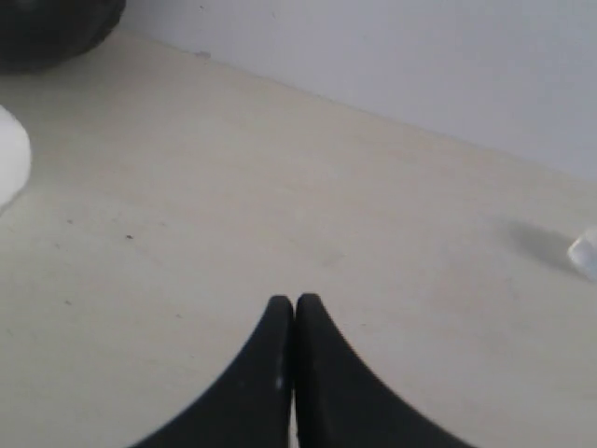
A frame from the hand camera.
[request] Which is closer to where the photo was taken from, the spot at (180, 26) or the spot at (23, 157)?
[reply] The spot at (23, 157)
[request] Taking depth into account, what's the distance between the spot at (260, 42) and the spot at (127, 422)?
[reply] 51 cm
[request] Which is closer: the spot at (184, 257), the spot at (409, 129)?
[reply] The spot at (184, 257)
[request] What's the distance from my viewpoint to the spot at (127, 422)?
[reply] 26 cm
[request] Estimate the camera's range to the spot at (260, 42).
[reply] 63 cm
